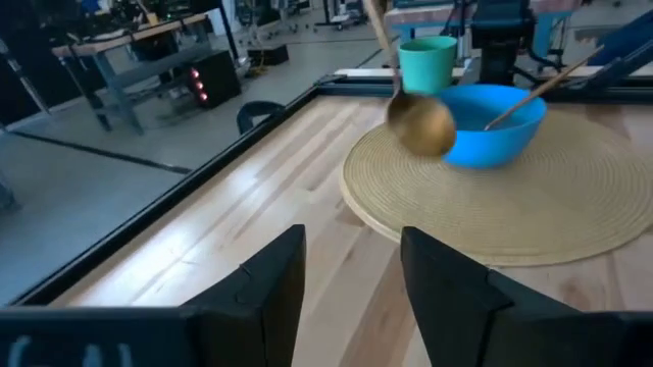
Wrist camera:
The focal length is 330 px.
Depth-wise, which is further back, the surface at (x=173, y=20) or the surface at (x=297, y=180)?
the surface at (x=173, y=20)

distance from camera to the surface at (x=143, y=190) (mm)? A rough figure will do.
about 2276 millimeters

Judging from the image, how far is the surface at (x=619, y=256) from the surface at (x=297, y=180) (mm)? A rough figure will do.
about 392 millimeters

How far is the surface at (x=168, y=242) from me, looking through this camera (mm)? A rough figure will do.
about 442 millimeters

